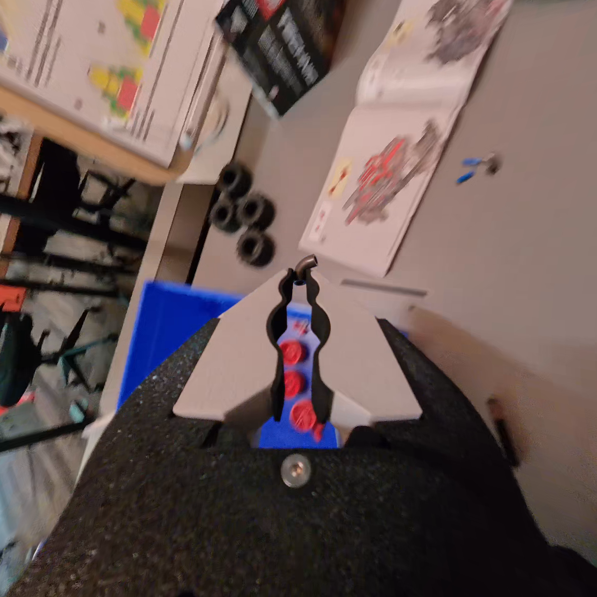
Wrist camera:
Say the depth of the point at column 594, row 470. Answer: 19.6 centimeters
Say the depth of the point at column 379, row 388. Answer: 7.1 centimeters
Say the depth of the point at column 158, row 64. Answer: 31.3 centimeters
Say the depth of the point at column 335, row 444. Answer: 28.2 centimeters
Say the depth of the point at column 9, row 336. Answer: 154.9 centimeters
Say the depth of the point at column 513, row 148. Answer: 24.8 centimeters
